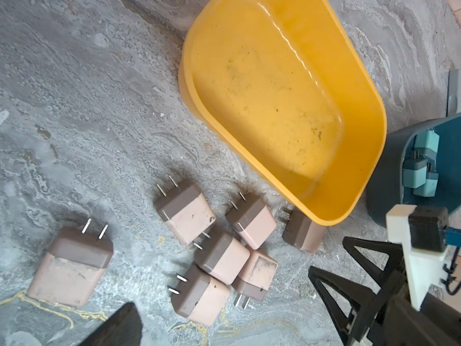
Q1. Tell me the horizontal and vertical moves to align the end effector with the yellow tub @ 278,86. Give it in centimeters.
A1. Translate 1.8 centimeters right and 3.5 centimeters up.

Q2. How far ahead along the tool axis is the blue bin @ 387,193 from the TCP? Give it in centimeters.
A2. About 24.6 centimeters.

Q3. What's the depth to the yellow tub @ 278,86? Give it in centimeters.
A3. About 29.3 centimeters from the camera.

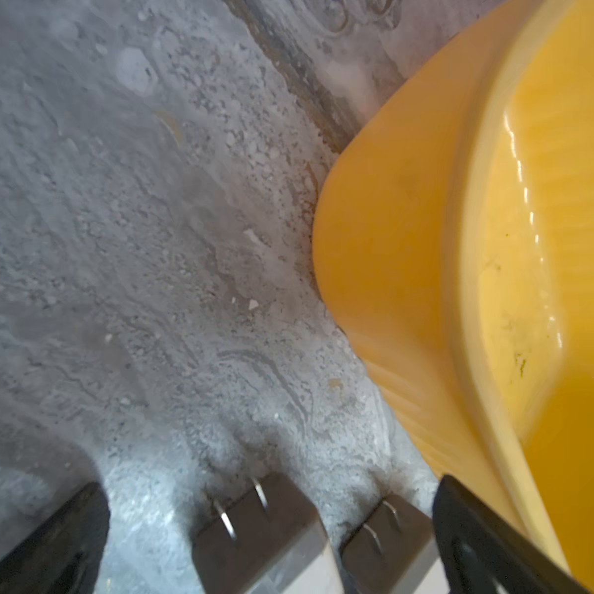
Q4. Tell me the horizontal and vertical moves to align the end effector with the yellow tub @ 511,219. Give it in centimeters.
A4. Translate 13.1 centimeters right and 4.5 centimeters up.

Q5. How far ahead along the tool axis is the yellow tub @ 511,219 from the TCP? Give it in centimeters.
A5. About 11.8 centimeters.

